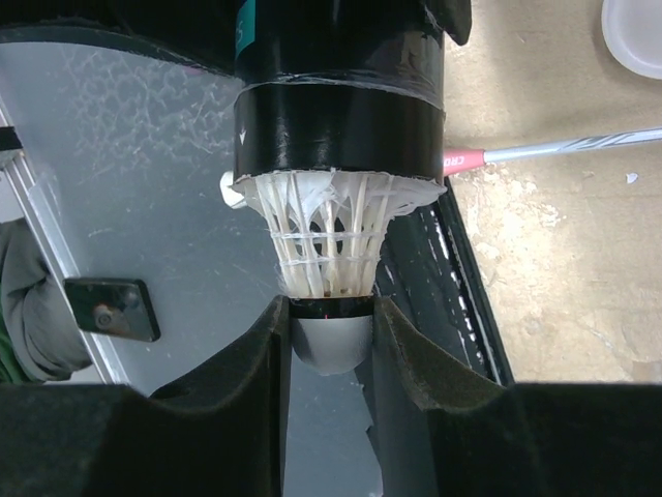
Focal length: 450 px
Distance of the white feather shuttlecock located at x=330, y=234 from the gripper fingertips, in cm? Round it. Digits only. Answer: 3
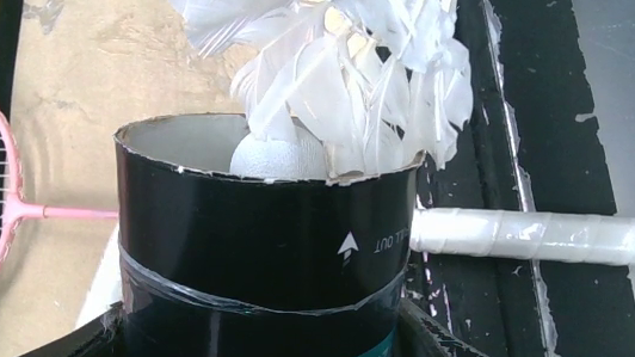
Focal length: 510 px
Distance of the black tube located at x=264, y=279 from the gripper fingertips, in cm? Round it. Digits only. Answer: 6
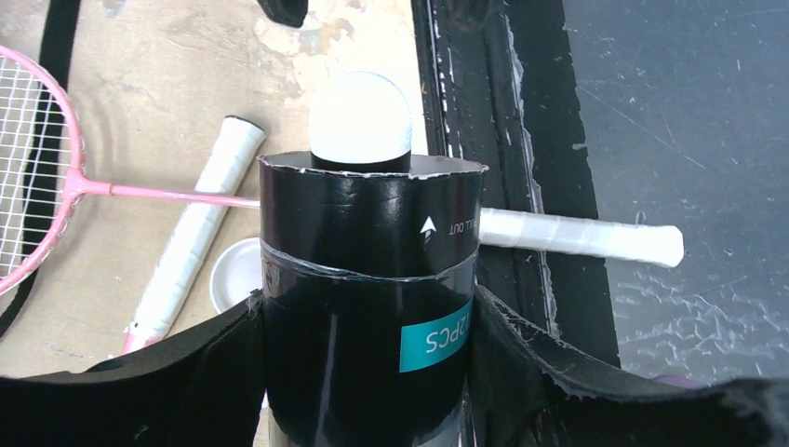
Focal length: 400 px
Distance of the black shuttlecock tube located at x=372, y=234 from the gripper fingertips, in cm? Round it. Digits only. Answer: 6
